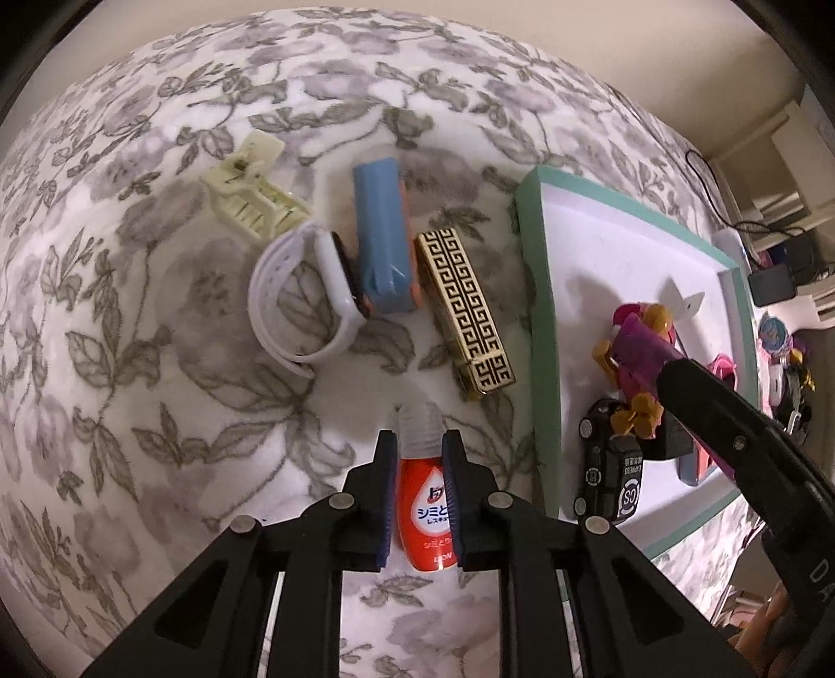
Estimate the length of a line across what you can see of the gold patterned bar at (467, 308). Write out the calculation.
Real span: about 2.3 cm
Edge pixels: (437, 320), (486, 302)
Apparent span = sqrt((486 - 437)^2 + (320 - 302)^2) = 52 px
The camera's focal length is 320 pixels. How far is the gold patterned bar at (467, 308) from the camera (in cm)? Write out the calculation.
Depth = focal length * real span / apparent span = 320 * 2.3 / 52 = 14.2 cm
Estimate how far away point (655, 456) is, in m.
0.13
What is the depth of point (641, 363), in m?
0.10
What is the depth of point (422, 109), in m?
0.17
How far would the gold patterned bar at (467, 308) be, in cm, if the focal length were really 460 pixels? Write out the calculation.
Depth = focal length * real span / apparent span = 460 * 2.3 / 52 = 20.3 cm
